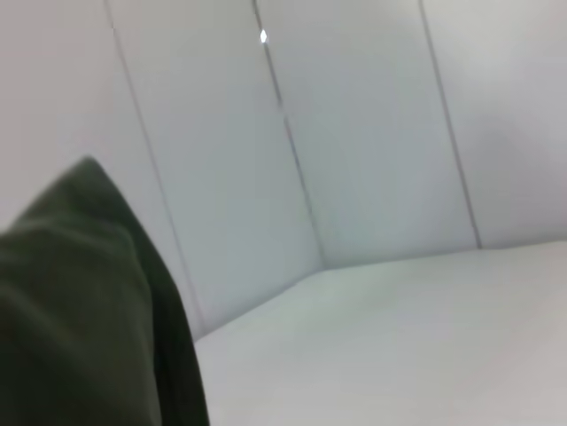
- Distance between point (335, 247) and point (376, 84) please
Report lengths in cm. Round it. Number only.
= 39
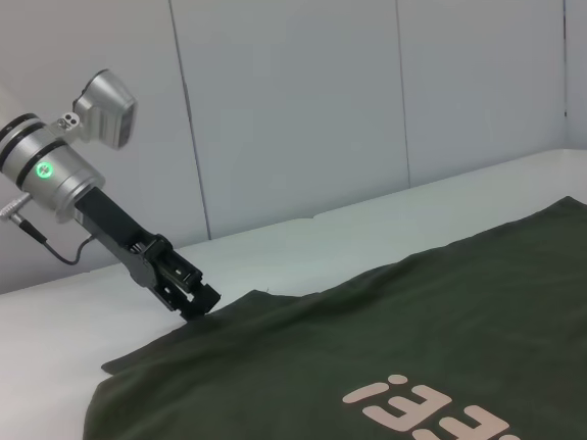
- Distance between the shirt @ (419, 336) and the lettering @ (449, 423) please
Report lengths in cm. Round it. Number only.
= 13
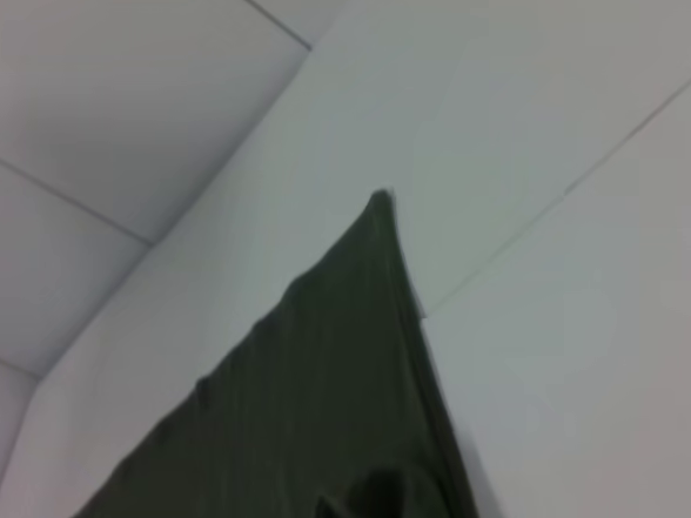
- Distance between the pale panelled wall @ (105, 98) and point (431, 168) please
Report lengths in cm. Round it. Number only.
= 58
